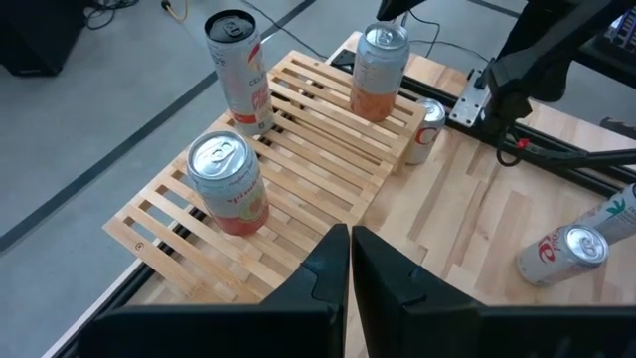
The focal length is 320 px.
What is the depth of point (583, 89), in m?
1.990
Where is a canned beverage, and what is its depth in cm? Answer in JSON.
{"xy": [233, 34], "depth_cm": 32.8}
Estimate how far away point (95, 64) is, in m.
2.025
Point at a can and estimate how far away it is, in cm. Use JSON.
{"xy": [570, 252], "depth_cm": 42.3}
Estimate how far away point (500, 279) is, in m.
0.521
